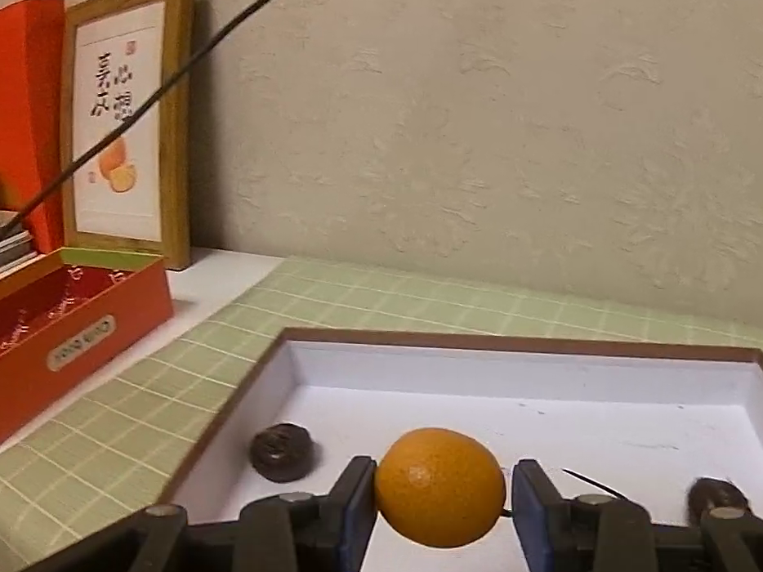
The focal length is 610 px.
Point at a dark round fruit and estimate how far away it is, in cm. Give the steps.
Location: (278, 450)
Edges: (248, 453), (314, 453)
Size in the image = 314 − 248 = 66 px
True size ≈ 3.8 cm
Distance = focal length × true size ÷ size in the image = 610 × 3.8 ÷ 66 = 35.1 cm
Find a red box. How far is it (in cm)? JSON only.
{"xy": [115, 310], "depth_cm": 45.6}
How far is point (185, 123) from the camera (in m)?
0.598
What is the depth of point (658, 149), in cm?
49.0
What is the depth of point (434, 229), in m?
0.601
